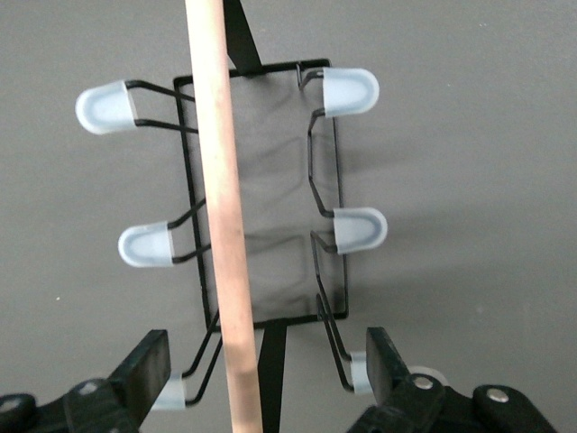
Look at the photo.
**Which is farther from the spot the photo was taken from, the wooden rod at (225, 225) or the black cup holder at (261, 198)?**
the black cup holder

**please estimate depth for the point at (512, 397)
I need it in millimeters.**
roughly 95 mm

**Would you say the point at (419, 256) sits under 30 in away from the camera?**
yes

